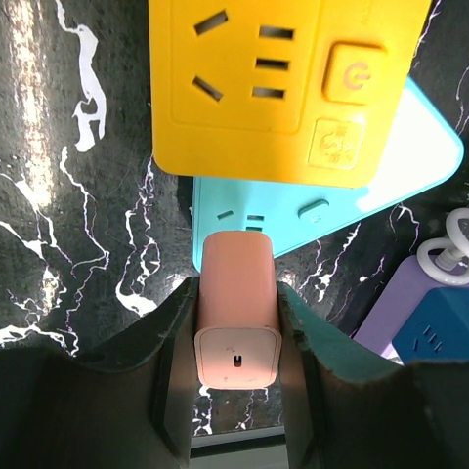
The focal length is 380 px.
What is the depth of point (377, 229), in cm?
25.2
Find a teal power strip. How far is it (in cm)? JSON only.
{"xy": [296, 214], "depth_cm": 17.7}
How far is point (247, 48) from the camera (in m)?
0.081
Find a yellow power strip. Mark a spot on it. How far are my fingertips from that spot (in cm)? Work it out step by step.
Where the fingertips would meet: pixel (239, 287), depth ≈ 14.9 cm
Yellow power strip: pixel (275, 90), depth ≈ 8.8 cm
Ahead = object depth - fingertip depth = 8.8 - 14.9 = -6.1 cm
Right of the fingertips ≈ 0.9 cm
Down from the fingertips ≈ -5.4 cm
Straight-line distance = √(ahead² + right² + down²) = √((-6.1)² + 0.9² + (-5.4)²) = 8.2 cm
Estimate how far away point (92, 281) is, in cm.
22.0
